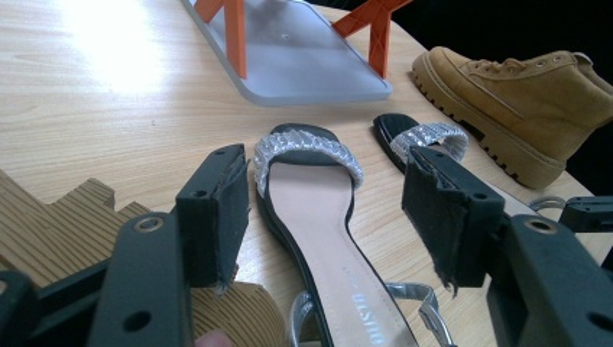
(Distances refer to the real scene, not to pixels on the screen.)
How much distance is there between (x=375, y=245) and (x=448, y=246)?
7.35 inches

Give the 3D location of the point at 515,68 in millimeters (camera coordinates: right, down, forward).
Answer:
(280, -141, 417)

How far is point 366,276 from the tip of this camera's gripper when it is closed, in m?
0.11

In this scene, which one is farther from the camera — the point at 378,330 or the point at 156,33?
the point at 156,33

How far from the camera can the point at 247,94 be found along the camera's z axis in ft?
1.06

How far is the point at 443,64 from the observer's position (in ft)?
1.61

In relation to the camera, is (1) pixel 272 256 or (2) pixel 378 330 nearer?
(2) pixel 378 330

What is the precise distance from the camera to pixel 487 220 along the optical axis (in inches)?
3.00

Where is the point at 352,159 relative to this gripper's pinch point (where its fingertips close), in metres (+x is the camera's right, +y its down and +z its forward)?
(0.034, -0.007, 0.157)

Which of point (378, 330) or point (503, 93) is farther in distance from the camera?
point (503, 93)

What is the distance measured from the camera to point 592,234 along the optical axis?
432 millimetres

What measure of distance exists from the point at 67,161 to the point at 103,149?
0.90 inches

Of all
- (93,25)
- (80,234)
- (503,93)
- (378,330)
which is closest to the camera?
(80,234)

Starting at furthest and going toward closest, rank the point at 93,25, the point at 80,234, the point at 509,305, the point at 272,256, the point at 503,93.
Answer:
the point at 503,93 > the point at 93,25 > the point at 272,256 > the point at 80,234 > the point at 509,305

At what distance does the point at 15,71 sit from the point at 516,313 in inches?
13.14

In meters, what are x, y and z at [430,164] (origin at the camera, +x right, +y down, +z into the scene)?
(0.039, -0.003, 0.097)

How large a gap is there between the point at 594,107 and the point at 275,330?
1.475ft

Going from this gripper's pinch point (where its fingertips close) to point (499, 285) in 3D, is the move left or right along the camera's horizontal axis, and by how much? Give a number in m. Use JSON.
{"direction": "right", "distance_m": 0.041}

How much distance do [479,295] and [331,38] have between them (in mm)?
409

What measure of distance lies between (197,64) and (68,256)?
0.938 ft

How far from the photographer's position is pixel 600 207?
241 mm

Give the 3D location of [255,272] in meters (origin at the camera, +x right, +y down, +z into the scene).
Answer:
(-0.034, 0.066, 0.208)

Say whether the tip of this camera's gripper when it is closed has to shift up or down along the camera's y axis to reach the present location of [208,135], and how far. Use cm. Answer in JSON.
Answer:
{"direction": "up", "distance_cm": 2.9}

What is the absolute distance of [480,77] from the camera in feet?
1.48

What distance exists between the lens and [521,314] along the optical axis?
6.7 centimetres

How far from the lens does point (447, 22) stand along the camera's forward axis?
4.245 ft

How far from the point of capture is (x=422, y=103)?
49.7 centimetres
